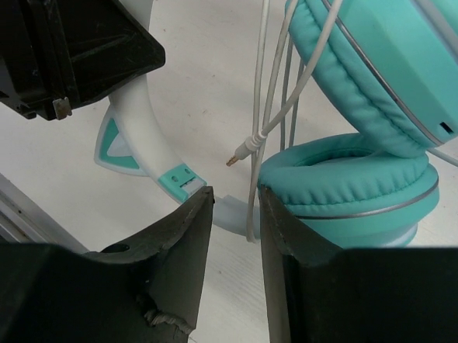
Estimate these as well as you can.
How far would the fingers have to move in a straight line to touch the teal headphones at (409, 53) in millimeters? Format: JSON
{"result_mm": 94}
